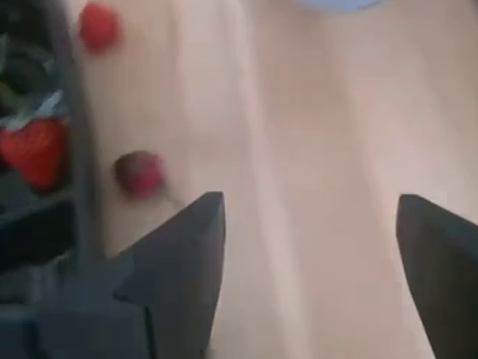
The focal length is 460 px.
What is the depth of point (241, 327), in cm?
20.9
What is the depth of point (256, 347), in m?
0.206
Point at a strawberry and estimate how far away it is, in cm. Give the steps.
Location: (31, 145)
Edge pixels: (31, 120), (31, 185)
Size in the image = 185 - 120 = 65 px
Physical size ≈ 3.2 cm
Depth = focal length · physical size / size in the image = 460 · 3.2 / 65 = 22.6 cm
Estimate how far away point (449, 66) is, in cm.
27.0
